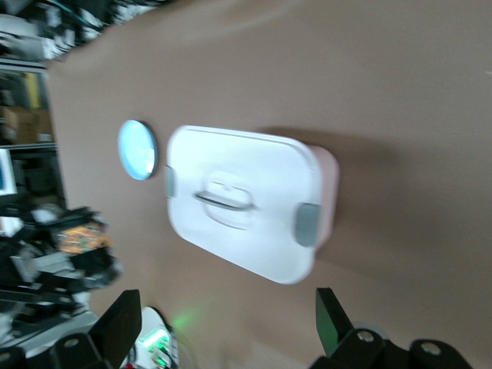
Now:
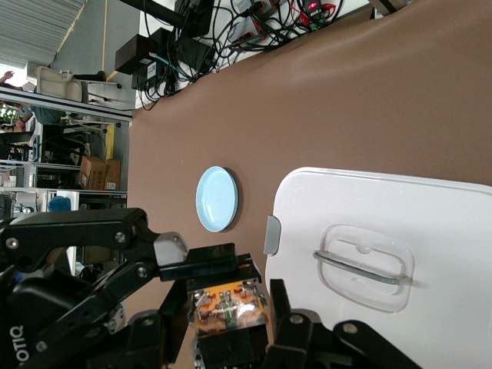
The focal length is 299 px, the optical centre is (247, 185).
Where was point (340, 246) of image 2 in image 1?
[213, 186]
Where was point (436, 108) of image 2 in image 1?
[290, 68]
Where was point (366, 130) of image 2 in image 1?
[245, 86]
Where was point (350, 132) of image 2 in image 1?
[234, 88]
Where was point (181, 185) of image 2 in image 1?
[106, 138]
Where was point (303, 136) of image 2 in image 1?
[200, 91]
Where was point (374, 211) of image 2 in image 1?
[232, 160]
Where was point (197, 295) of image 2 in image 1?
[59, 235]
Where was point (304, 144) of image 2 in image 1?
[202, 98]
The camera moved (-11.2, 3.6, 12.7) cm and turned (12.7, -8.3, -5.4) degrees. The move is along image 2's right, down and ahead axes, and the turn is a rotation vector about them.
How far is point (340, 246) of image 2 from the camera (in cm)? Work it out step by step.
In image 1: (213, 186)
Lens distortion: small
Without the rotation = (213, 186) rotated by (-12.7, 8.3, 5.4) degrees = (253, 252)
Parallax in x = 253 - 340 = -87 px
Pixels from centre = 253 - 247 = 6 px
Depth = (focal length · move right - pixels from centre · move ahead) / parallax = (299 · (-11.2) - 6 · 12.7) / (-87) = (-3348.8 - 76.2) / (-87) = -3425 / (-87) = 39.4 cm
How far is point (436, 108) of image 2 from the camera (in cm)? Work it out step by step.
In image 1: (290, 68)
Lens distortion: small
Without the rotation = (290, 68) rotated by (-12.7, 8.3, 5.4) degrees = (339, 143)
Parallax in x = 339 - 436 = -97 px
Pixels from centre = 339 - 247 = 92 px
Depth = (focal length · move right - pixels from centre · move ahead) / parallax = (299 · (-11.2) - 92 · 12.7) / (-97) = (-3348.8 - 1168.4) / (-97) = -4517.2 / (-97) = 46.6 cm
